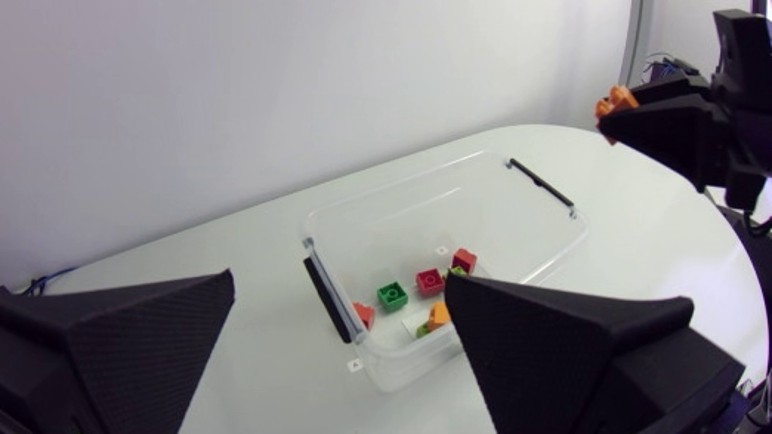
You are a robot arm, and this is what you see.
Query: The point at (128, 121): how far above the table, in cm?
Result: 24.6 centimetres
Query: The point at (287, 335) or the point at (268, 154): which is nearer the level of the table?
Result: The point at (287, 335)
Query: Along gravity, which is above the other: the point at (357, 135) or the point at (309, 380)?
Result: The point at (357, 135)
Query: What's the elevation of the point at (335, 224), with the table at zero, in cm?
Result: 15.5 centimetres
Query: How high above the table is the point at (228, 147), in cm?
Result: 13.7 centimetres
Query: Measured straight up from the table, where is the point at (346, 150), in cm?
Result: 5.1 centimetres
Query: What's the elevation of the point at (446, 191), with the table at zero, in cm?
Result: 14.6 centimetres
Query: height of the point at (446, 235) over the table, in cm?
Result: 7.6 centimetres
